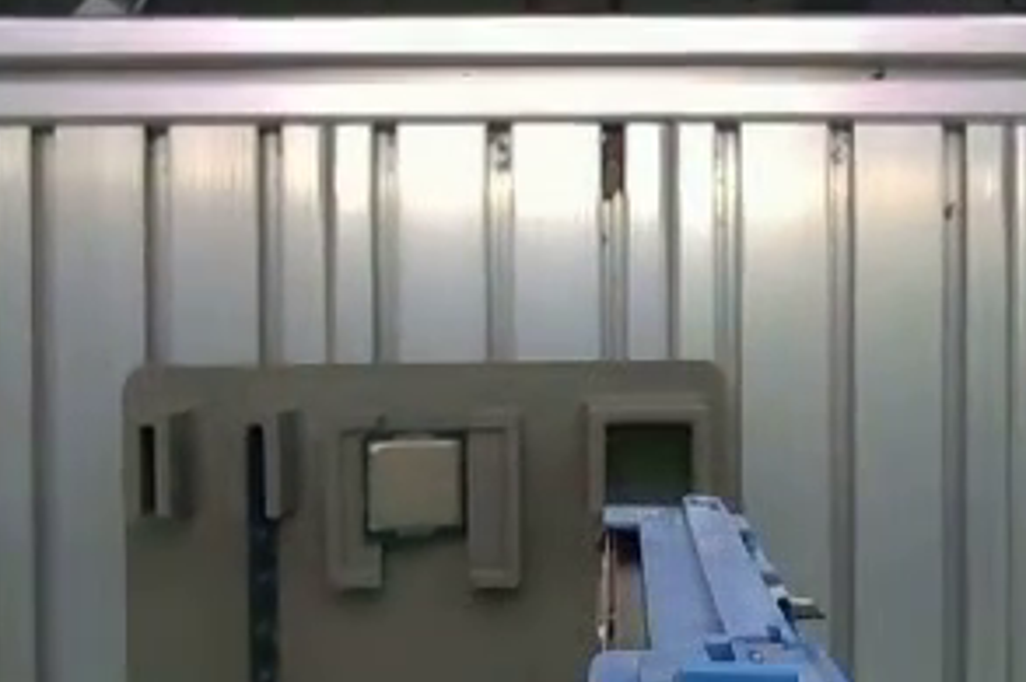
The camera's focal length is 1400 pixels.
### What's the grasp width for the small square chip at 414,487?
approx. 3.3 cm

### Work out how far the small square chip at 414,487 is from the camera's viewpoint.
approx. 47.0 cm

